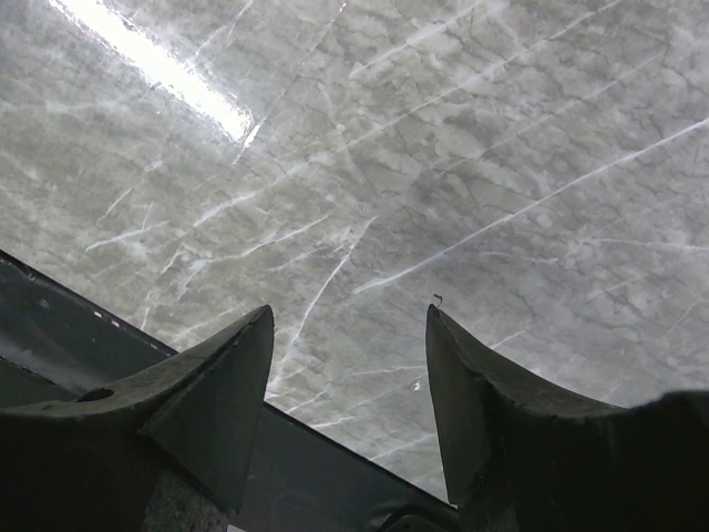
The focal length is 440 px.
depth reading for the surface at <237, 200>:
23 cm
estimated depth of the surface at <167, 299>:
26 cm
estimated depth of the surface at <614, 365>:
29 cm
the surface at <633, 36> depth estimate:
20 cm
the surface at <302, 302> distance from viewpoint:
26 cm
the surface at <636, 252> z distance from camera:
25 cm
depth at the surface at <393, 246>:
25 cm
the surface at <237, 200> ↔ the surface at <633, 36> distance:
21 cm
